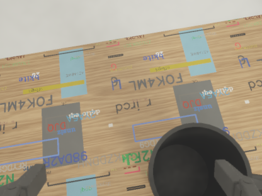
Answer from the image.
the spot at (x=60, y=172) depth:
24.1cm
sensor-to-mug near (x=195, y=168) distance:
23.0cm
camera depth of the spot at (x=245, y=9):
29.9cm
the mug near (x=195, y=168) / the spot at (x=203, y=52) distance:
14.3cm
distance from camera to the spot at (x=131, y=14):
30.7cm
